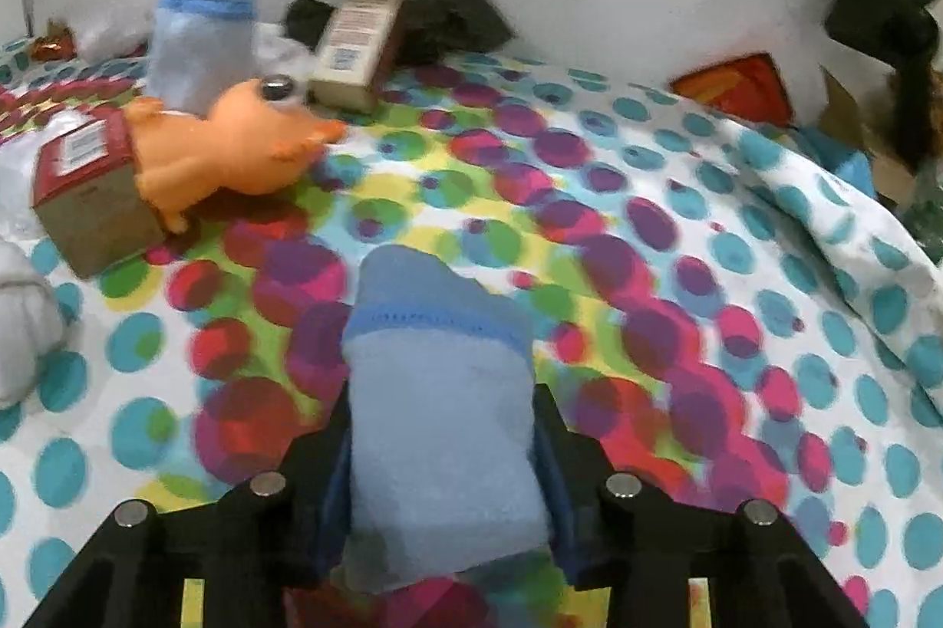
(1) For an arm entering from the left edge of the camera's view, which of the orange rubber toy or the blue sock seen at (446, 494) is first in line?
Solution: The orange rubber toy
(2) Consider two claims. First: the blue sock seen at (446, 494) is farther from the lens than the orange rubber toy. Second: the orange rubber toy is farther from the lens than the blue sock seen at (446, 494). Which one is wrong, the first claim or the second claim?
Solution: The first claim
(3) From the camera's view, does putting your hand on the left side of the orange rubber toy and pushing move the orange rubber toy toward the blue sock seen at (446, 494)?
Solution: Yes
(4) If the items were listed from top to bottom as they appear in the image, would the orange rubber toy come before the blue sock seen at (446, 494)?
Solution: Yes
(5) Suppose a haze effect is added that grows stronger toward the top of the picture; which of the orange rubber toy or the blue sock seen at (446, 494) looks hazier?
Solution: The orange rubber toy
